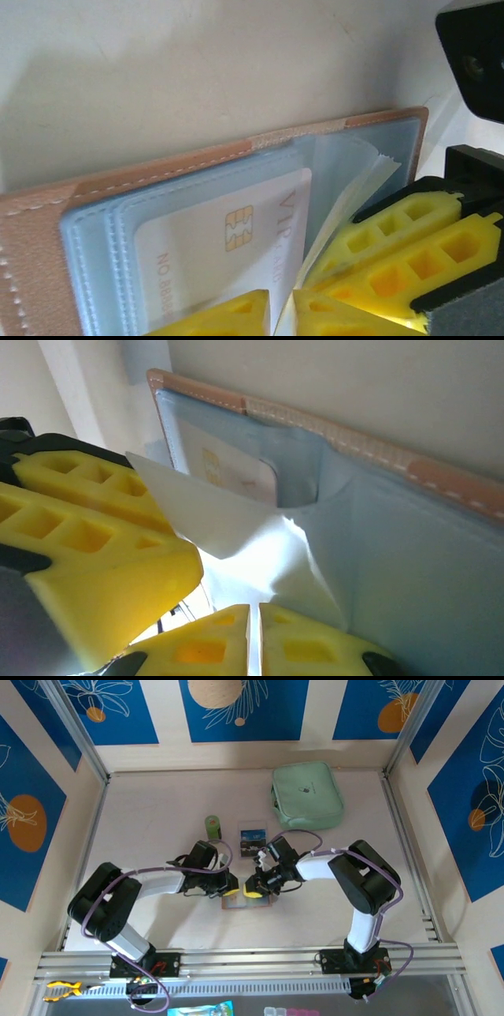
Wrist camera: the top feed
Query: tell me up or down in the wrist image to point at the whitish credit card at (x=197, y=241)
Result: Up, in the image.
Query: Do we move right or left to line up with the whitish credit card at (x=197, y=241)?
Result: I'm going with left.
